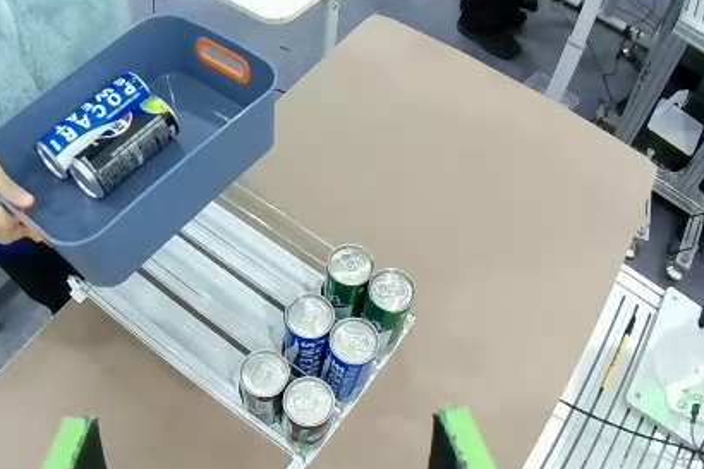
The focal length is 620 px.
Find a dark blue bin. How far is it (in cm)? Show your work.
Location: (218, 85)
Opposite edges: (36, 227), (237, 45)
Span in the image = sqrt((237 - 36)^2 + (227 - 45)^2) = 271 px
Actual span: about 30.2 cm
Distance from the camera = focal length * actual span / span in the image = 620 * 30.2 / 271 = 69.1 cm
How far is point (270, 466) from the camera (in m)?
0.687
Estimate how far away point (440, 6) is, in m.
2.560
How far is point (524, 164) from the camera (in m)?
0.922
